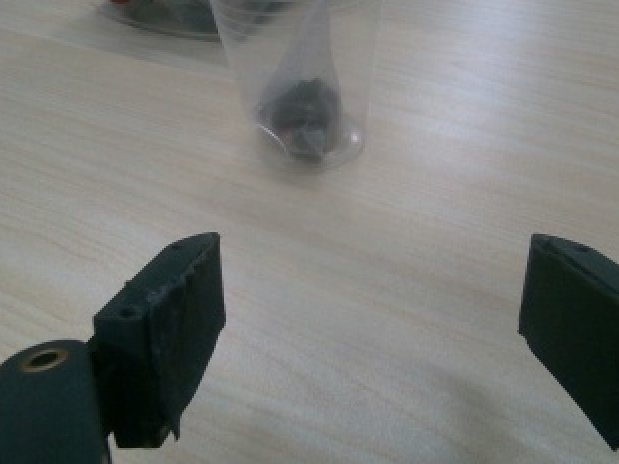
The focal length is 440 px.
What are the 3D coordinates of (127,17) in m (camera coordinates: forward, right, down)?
(0.273, -0.113, -0.134)

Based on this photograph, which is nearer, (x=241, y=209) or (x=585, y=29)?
(x=241, y=209)

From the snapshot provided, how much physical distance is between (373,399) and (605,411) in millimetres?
62

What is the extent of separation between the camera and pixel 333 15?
0.125 m

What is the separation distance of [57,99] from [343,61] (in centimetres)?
16.3

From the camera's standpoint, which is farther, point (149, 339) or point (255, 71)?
point (255, 71)

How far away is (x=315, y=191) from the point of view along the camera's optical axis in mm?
173

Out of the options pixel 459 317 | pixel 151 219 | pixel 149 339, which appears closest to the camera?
pixel 149 339

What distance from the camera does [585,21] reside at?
0.254 metres

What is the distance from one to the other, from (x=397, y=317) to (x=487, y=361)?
2.9 cm

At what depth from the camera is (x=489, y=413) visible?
0.115 m

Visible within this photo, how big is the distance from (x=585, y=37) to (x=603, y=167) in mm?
116

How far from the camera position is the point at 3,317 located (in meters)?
0.144

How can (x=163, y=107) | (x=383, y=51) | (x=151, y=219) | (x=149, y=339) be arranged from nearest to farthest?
1. (x=149, y=339)
2. (x=151, y=219)
3. (x=163, y=107)
4. (x=383, y=51)

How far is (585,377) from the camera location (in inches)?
2.90

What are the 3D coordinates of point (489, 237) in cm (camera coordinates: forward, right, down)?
(15.3, 6.5, 0.2)

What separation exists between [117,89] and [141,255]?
11.6 centimetres

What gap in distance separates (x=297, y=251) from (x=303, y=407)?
0.054 m

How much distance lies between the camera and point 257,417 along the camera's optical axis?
0.119 m

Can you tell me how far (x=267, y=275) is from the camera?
14.8cm

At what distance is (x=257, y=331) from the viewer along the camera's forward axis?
135mm

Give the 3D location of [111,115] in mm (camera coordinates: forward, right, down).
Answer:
(214, -95, -57)

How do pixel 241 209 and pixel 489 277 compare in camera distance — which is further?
pixel 241 209
